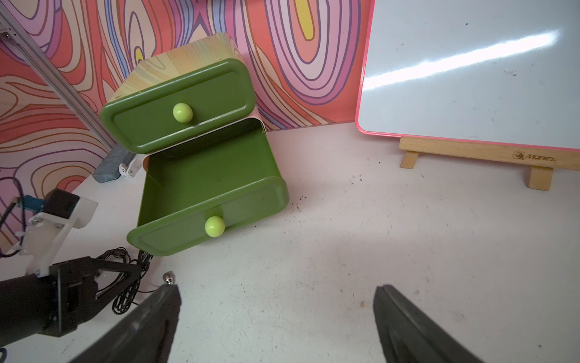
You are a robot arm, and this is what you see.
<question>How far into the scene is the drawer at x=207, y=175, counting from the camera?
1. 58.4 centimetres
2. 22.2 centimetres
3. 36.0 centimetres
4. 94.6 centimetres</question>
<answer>3</answer>
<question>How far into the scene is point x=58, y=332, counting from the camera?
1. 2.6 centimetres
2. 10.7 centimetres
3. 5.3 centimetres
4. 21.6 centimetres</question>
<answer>4</answer>
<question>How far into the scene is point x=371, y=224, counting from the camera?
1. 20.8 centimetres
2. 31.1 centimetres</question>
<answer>2</answer>
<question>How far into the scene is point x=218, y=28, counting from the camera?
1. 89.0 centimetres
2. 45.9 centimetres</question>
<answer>2</answer>
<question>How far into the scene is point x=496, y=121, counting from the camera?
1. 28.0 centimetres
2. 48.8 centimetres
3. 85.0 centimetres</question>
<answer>1</answer>
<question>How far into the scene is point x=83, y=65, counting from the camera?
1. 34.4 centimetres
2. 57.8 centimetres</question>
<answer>2</answer>
